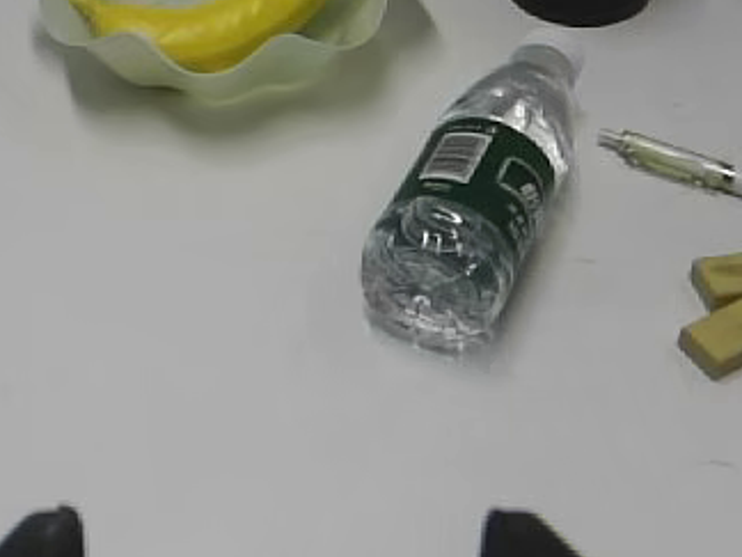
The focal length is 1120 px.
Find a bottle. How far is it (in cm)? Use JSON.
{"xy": [447, 248], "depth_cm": 41.9}
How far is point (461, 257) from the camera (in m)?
0.418
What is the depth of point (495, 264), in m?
0.421
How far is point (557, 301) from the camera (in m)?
0.466
